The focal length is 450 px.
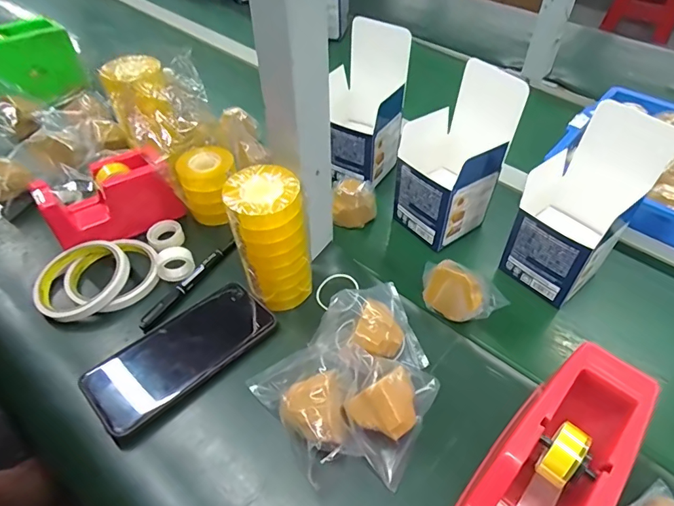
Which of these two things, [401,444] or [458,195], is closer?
[401,444]

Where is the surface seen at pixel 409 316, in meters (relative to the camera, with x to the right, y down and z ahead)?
(0.072, 0.063, 0.441)

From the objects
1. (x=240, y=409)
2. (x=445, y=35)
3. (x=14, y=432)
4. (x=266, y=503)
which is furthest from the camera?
(x=445, y=35)

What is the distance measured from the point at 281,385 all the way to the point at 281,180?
0.575 ft

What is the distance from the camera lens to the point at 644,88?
73.5cm

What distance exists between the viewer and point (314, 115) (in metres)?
0.371

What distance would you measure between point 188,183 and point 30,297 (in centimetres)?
18.8

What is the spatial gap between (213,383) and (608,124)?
0.441 m

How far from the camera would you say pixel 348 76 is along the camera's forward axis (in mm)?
568

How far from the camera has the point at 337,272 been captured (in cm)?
48.8

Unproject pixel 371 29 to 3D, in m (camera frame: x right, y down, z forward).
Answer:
(0.040, -0.256, 0.512)

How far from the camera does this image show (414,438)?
374 mm

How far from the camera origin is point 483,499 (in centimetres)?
29.2

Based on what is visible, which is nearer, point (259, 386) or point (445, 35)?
point (259, 386)

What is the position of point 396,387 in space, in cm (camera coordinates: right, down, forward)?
(4.9, 10.9, 36.0)

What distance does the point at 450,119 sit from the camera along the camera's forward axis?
50.3 centimetres

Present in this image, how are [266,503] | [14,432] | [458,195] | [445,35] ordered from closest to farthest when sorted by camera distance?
[266,503], [458,195], [14,432], [445,35]

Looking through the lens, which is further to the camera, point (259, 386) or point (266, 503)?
point (259, 386)

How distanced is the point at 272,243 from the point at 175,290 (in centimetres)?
14.3

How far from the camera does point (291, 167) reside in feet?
1.296

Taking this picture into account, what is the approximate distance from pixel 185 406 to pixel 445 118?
39.8 cm

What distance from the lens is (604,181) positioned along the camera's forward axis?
1.431 ft

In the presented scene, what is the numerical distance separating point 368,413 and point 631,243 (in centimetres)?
36.0
